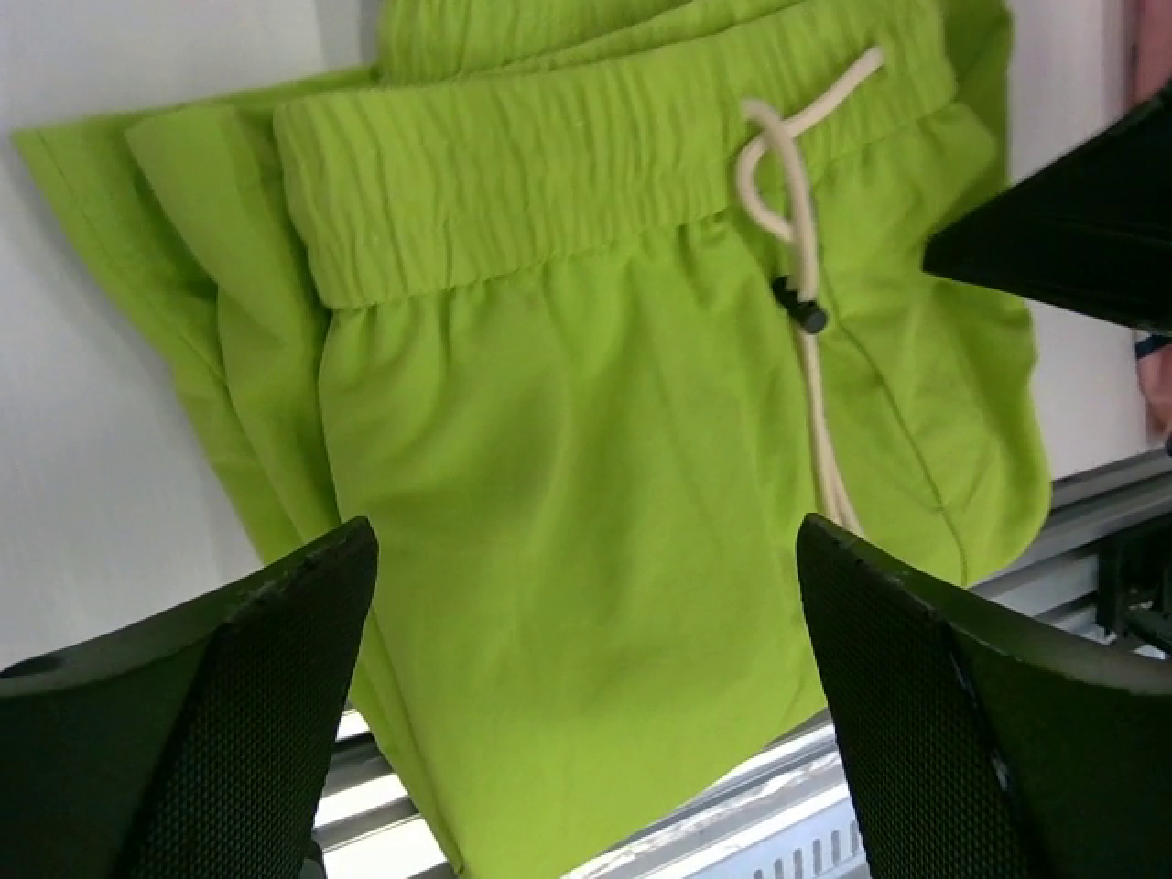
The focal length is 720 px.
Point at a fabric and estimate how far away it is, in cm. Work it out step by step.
Pixel: (559, 416)
Edge pixels: (504, 39), (658, 813)
Apparent size = √((658 − 504)² + (813 − 39)²) = 789 px
Physical size ≈ 24.7 cm
Distance from the camera = focal length × physical size / apparent size = 720 × 24.7 / 789 = 22.5 cm
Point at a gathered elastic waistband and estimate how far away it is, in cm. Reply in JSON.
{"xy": [453, 184], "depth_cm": 18.9}
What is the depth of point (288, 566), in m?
0.114
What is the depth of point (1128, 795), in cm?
6.0
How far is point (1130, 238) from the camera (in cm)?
20.8
